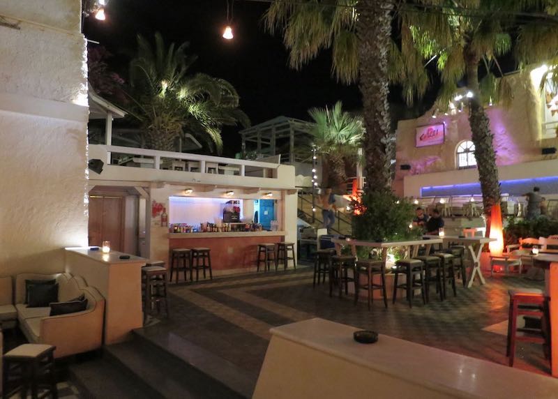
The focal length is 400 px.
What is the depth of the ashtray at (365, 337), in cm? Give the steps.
Endpoints: (352, 335), (378, 337)
Real size ≈ 16.3 cm
Size in pixels = sqrt((378 - 352)^2 + (337 - 335)^2) = 26 px
Distance from the camera = focal length * real size / size in pixels = 400 * 16.3 / 26 = 250.8 cm
